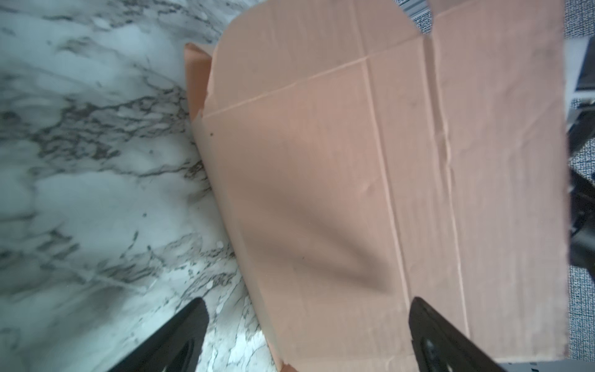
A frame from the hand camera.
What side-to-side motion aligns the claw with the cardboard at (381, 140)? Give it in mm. 35 mm to the right.
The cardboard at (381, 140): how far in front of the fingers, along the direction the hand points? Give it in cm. 3.3 cm.
